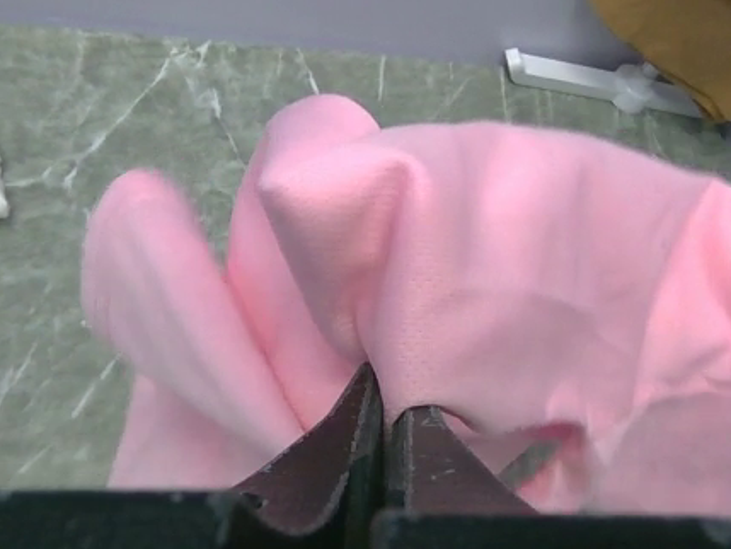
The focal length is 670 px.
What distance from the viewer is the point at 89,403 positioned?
45.3 centimetres

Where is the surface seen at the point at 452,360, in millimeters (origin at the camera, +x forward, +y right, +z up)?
(134, 18, -18)

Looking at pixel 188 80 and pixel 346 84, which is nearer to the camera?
pixel 188 80

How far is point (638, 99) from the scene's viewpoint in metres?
0.791

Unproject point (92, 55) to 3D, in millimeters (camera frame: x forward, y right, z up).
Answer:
(586, -228, 183)

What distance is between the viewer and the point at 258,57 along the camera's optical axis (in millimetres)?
645

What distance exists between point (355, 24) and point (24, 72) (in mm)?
295

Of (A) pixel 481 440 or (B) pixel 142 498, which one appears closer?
(B) pixel 142 498

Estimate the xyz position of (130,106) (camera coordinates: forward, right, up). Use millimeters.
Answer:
(573, -193, 138)

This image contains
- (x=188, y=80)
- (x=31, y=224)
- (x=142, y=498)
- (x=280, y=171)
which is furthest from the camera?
(x=188, y=80)

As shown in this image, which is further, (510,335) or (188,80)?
(188,80)

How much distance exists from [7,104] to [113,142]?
79mm

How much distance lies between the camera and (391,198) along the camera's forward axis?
132mm

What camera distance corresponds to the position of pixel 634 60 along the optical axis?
0.803 m

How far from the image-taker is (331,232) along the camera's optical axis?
133mm

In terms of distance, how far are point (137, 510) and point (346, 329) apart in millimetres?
111

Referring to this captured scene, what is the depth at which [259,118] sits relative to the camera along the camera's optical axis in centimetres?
61.3

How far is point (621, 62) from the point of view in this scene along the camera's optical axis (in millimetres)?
806

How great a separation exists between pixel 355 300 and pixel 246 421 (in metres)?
0.042

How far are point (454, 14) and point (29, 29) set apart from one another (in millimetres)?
387

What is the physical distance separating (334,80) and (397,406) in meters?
0.590

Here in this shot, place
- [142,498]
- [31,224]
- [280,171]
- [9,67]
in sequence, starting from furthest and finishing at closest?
[9,67], [31,224], [280,171], [142,498]

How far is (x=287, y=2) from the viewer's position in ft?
2.061
